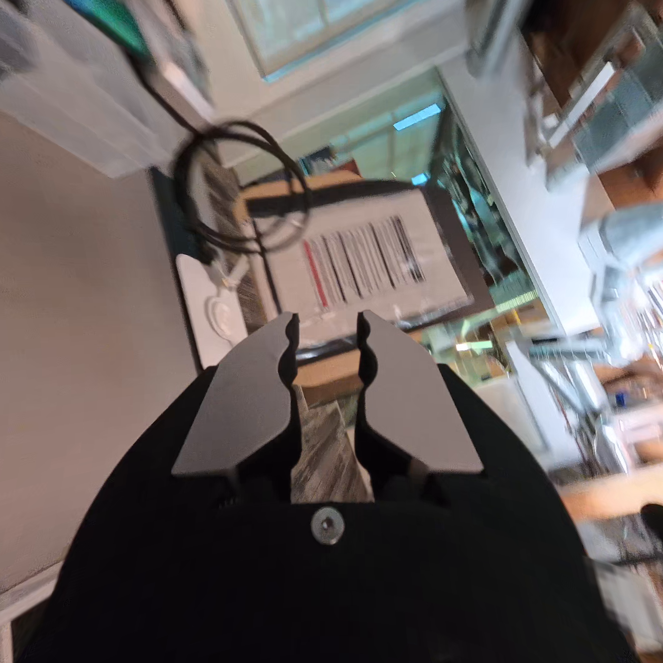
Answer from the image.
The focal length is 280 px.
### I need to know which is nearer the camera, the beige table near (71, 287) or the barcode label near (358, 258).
The beige table

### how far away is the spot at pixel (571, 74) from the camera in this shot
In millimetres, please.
2504mm

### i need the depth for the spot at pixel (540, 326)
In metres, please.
2.700m

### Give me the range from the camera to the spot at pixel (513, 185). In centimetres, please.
253.9cm

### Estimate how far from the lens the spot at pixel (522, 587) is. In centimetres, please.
4.3cm

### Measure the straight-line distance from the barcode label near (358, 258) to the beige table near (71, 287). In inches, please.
14.2in

